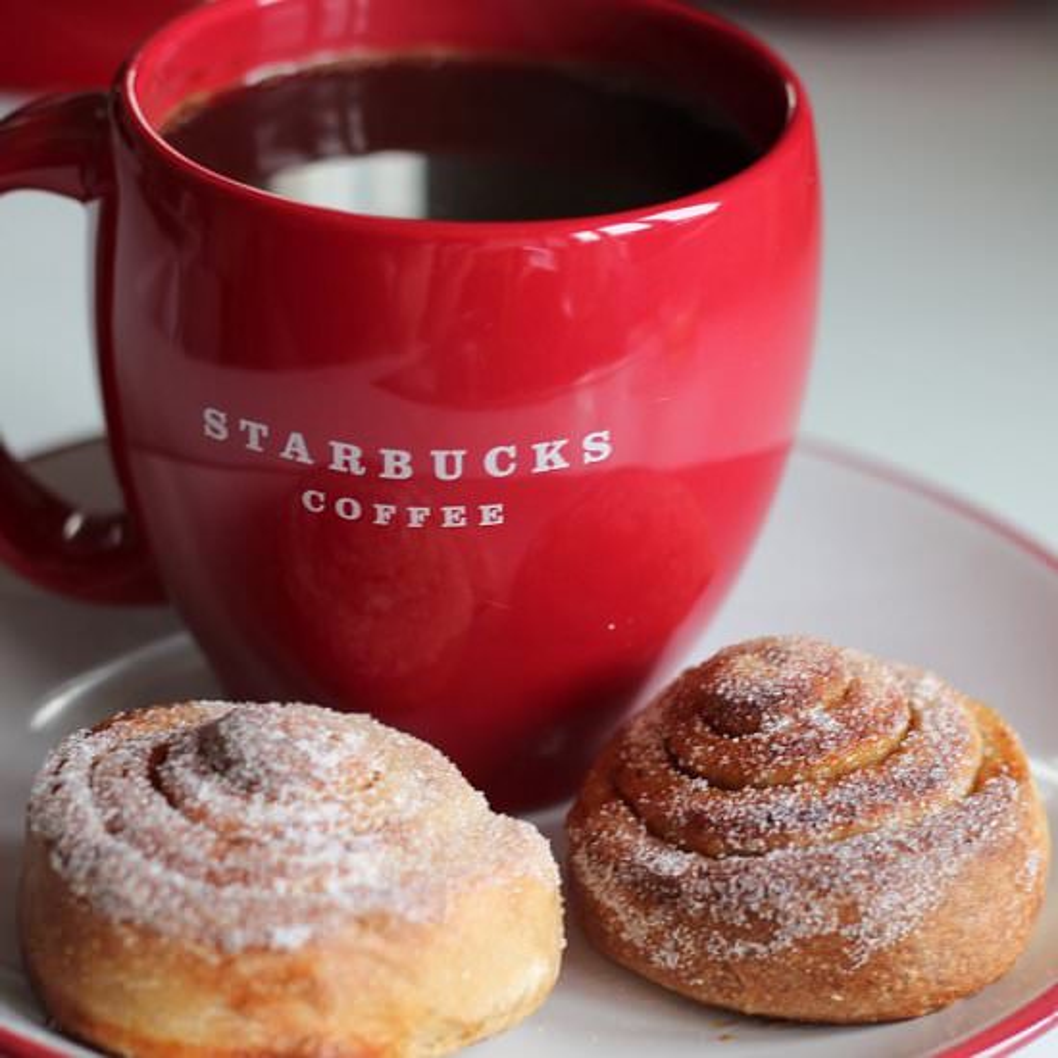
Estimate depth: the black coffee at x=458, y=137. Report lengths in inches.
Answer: I'd estimate 16.7 inches.
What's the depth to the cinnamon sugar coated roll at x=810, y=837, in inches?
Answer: Looks like 14.1 inches.
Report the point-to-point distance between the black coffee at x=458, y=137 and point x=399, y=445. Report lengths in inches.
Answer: approx 2.9 inches
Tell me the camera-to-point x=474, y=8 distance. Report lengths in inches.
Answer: About 17.0 inches.
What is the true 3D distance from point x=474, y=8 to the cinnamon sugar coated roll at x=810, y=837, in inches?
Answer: Around 5.4 inches, point to point.
